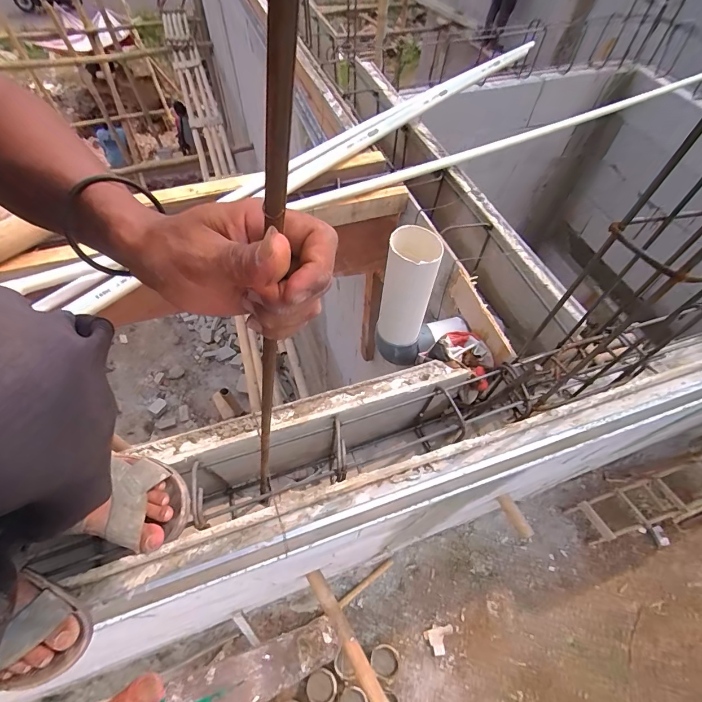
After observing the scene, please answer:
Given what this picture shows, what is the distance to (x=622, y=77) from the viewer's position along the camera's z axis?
164.8 centimetres

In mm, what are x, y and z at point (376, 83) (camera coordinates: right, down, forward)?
(80, -835, 1167)

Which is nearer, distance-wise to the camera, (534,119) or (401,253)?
(401,253)

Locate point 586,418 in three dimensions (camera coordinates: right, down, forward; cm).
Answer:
(38.6, 11.1, 61.1)

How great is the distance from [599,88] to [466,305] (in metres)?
1.75

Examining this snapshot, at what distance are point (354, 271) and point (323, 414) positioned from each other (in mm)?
541

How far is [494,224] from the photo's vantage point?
82.7 cm

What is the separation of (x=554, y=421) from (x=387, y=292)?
1.123 ft

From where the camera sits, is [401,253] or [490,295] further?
[490,295]

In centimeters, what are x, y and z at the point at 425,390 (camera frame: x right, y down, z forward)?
(12.4, 6.6, 61.8)

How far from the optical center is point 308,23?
141.3 cm

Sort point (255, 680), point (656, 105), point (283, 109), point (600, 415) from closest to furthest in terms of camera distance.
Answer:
point (283, 109) → point (255, 680) → point (600, 415) → point (656, 105)

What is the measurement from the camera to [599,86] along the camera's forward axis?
170.9cm

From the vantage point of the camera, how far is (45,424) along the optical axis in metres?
0.18

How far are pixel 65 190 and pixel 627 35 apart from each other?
7.971 ft

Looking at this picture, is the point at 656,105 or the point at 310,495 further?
the point at 656,105

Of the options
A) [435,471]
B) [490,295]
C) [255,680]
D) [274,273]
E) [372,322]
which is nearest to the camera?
[274,273]

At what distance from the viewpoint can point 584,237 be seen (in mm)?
2281

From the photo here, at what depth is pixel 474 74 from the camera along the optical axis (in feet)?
3.80

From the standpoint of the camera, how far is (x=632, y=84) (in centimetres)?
171.1

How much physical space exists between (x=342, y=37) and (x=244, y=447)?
1464 millimetres

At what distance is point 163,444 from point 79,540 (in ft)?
0.92

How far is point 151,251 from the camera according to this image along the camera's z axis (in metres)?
0.20
